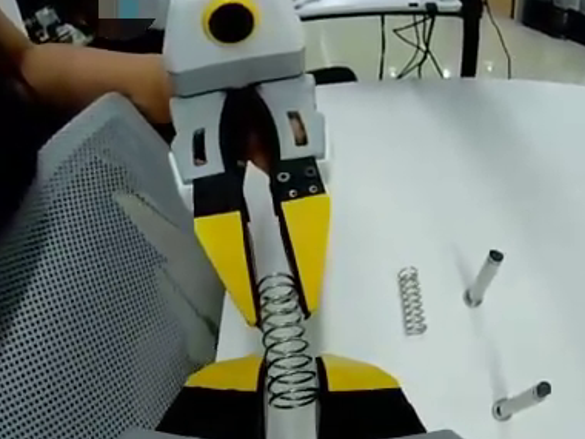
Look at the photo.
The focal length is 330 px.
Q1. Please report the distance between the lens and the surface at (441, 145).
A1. About 36.6 cm.

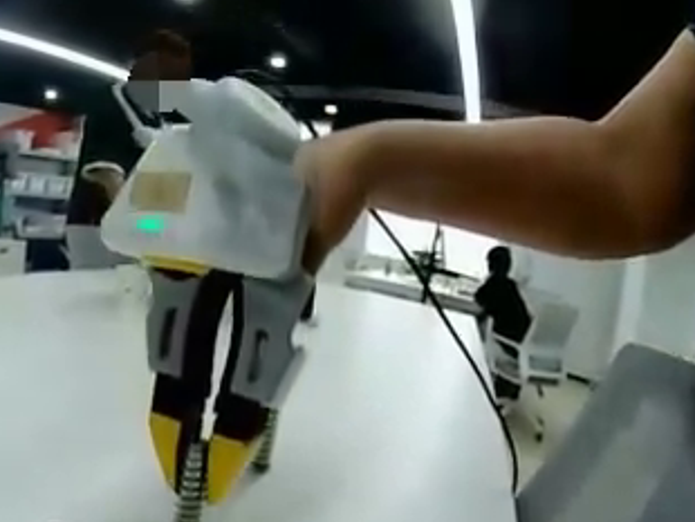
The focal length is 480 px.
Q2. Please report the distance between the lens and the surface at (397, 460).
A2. About 39.3 cm.

